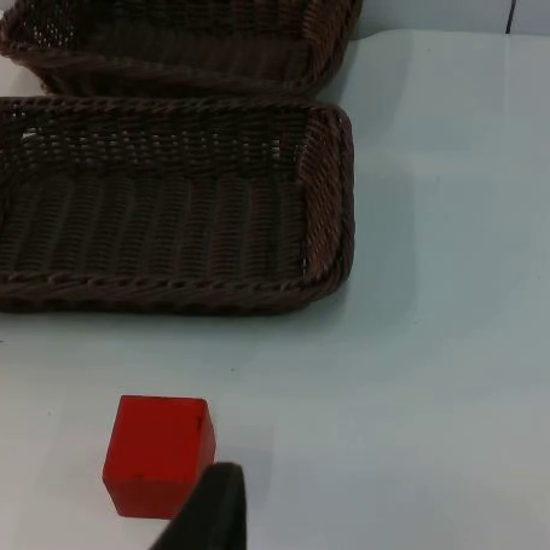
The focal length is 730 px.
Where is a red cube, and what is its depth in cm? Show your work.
Location: (162, 441)
Edges: (156, 518), (162, 398)
Size in the image = √((162 − 156)² + (518 − 398)²) = 120 px
Real size ≈ 6.6 cm
Distance from the camera = focal length × real size / size in the image = 730 × 6.6 / 120 = 40.1 cm
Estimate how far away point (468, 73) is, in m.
0.674
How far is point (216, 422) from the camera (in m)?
0.448
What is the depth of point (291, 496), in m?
0.415
